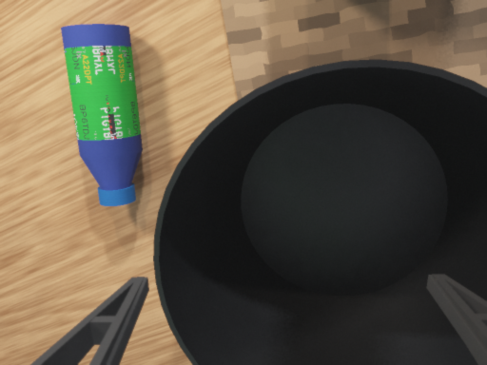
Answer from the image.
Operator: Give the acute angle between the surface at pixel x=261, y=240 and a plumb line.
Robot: approx. 90 deg
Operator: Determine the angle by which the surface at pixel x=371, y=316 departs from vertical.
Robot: approx. 23 deg
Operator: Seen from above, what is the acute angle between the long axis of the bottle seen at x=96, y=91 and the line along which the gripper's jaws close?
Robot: approx. 88 deg
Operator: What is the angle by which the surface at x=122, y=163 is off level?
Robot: approx. 50 deg
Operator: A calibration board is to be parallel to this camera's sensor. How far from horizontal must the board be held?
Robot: approx. 18 deg
